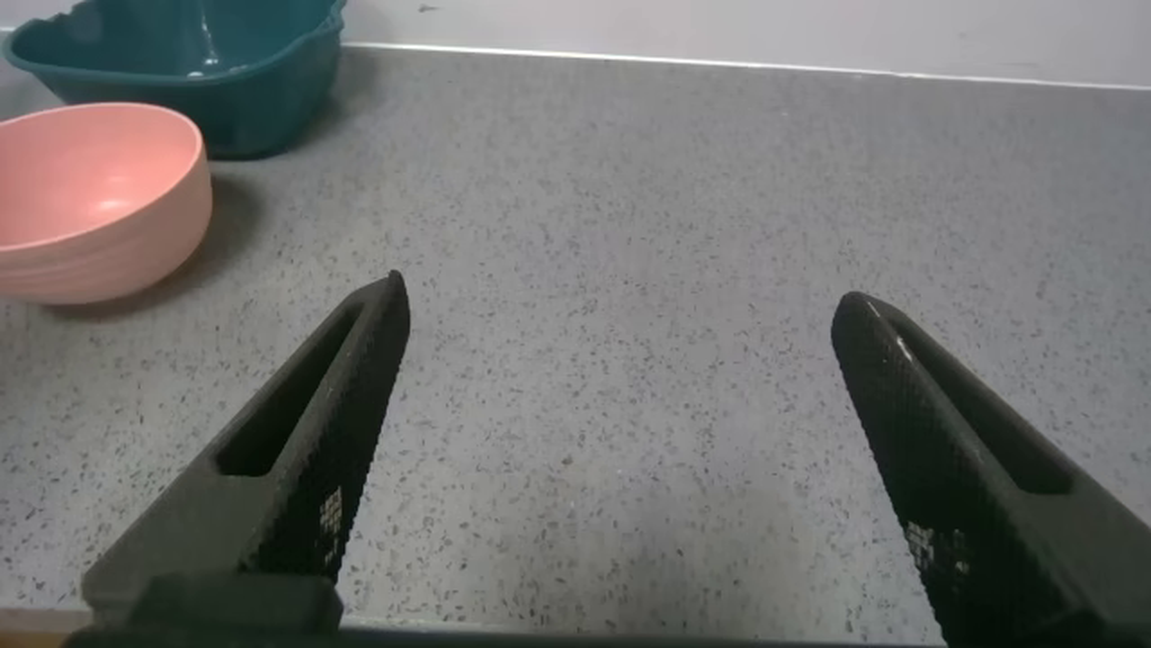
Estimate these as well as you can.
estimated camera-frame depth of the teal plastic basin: 39.8 centimetres.
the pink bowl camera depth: 37.8 centimetres.
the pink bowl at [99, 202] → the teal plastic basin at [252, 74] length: 13.0 centimetres.
